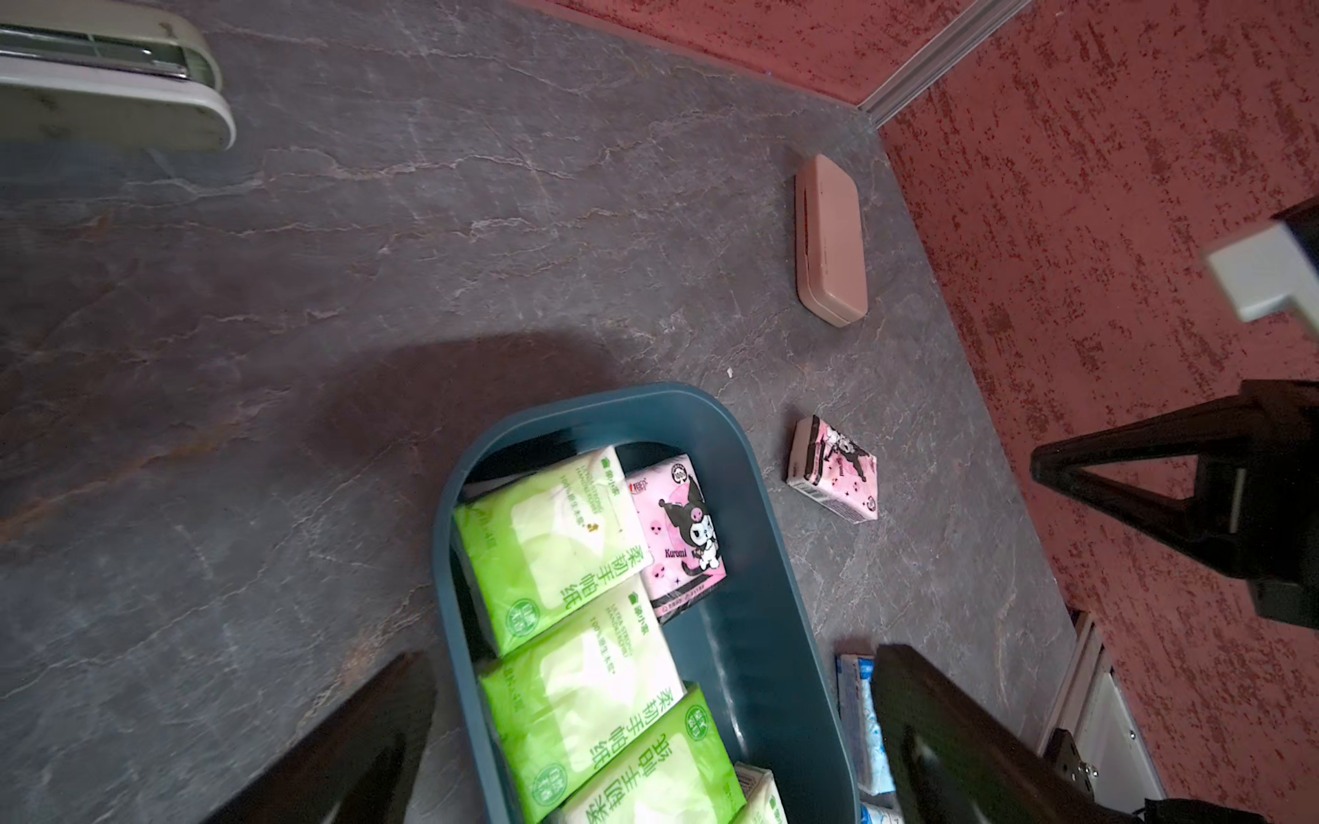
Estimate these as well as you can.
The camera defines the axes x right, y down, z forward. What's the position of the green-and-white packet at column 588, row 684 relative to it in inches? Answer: (-1.0, 3.9, 7.0)
